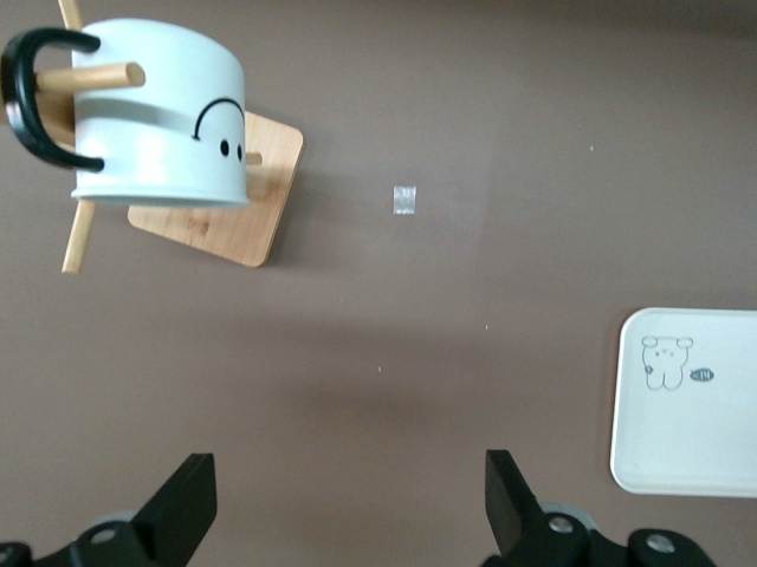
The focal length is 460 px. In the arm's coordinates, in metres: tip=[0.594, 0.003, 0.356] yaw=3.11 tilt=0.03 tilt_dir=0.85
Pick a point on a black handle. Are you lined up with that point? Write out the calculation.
Black handle: pixel (32, 130)
Going straight down, the gripper lands at: (378, 309)
Gap right in the picture ≈ -0.139 m
Gap up in the picture ≈ 0.129 m
Picture right, in the arm's axes = (cos(yaw), sin(yaw)) = (cos(3.11), sin(3.11)) = (-1.000, 0.032)
Picture up, in the arm's axes = (-sin(yaw), cos(yaw)) = (-0.032, -1.000)
Move = gap right × picture right + gap up × picture up = -0.139 × (-1.000, 0.032) + 0.129 × (-0.032, -1.000) = (0.135, -0.133) m
Target = tip + move = (0.594, 0.003) + (0.135, -0.133) = (0.729, -0.130) m
Distance to move = √(0.135² + (-0.133)²) = 0.190 m
Lined up (within 0.02 m)? 0.190 ≥ 0.02, so no
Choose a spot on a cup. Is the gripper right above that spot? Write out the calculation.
Cup: pixel (159, 142)
Going straight down, the gripper lands at: (378, 309)
Gap right in the picture ≈ -0.100 m
Gap up in the picture ≈ 0.129 m
Picture right, in the arm's axes = (cos(yaw), sin(yaw)) = (cos(3.11), sin(3.11)) = (-1.000, 0.032)
Picture up, in the arm's axes = (-sin(yaw), cos(yaw)) = (-0.032, -1.000)
Move = gap right × picture right + gap up × picture up = -0.100 × (-1.000, 0.032) + 0.129 × (-0.032, -1.000) = (0.096, -0.132) m
Target = tip + move = (0.594, 0.003) + (0.096, -0.132) = (0.690, -0.129) m
Distance to move = √(0.096² + (-0.132)²) = 0.163 m
Lined up (within 0.02 m)? 0.163 ≥ 0.02, so no
